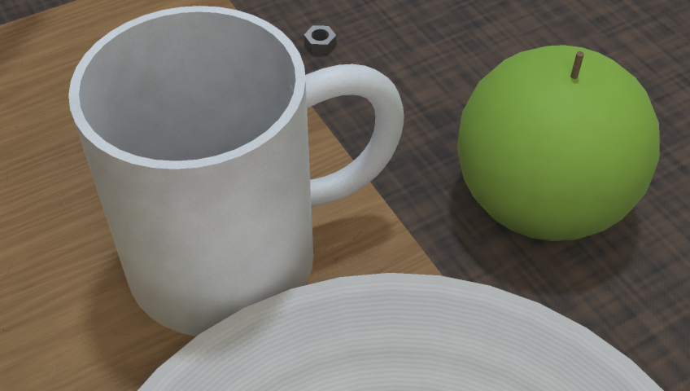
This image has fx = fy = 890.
[INFO] the spot at pixel <6, 230> depth value: 346mm
[INFO] distance between the nut @ <320, 40> and the mug @ <229, 202>: 174mm
[INFO] the nut @ <320, 40> distance to camera: 417mm
[INFO] the spot at pixel <609, 119> camera range: 298mm
[INFO] the mug @ <229, 202> vs the spot at pixel <622, 288> nearer: the mug @ <229, 202>
[INFO] closest to lens, the spot at pixel <173, 261> or the spot at pixel <348, 167>: the spot at pixel <173, 261>
[INFO] the spot at pixel <187, 127> distance from lens: 328mm
[INFO] depth reading for the spot at pixel <439, 284>: 307mm
